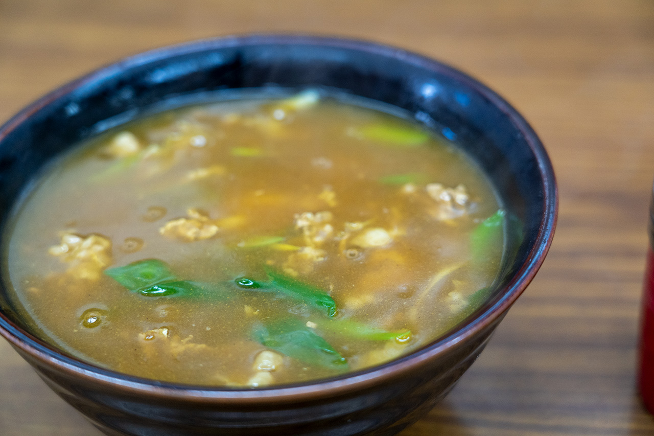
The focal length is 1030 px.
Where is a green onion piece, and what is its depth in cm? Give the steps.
Pixel: (299, 344)
Edge pixels: (255, 326), (347, 363)
Size in pixels = √((347 - 255)² + (363 - 326)²) = 99 px
True size ≈ 3.0 cm
Distance from the camera = focal length · true size / size in pixels = 1030 · 3.0 / 99 = 31.2 cm
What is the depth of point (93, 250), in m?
0.350
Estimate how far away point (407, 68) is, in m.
0.401
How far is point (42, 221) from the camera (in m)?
0.367
